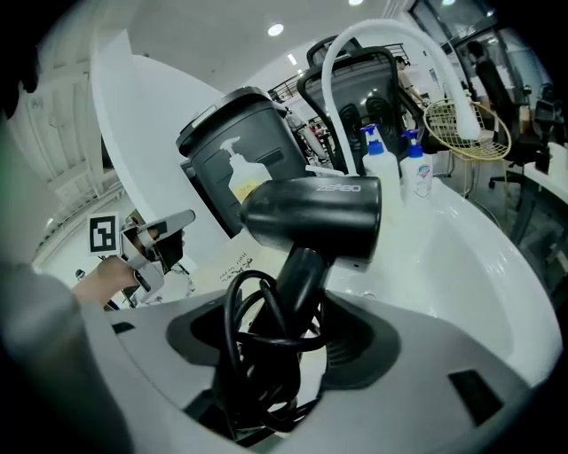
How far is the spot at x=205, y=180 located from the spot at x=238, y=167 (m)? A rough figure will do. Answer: Around 0.44 m.
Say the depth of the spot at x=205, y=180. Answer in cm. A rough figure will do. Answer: 62 cm.
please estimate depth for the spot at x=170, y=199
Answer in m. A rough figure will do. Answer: Somewhere near 0.47 m.
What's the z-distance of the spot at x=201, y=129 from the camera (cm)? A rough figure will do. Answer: Looks like 45 cm.
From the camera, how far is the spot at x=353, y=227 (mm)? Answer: That's 83 mm.
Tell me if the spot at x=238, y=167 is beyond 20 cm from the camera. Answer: Yes.
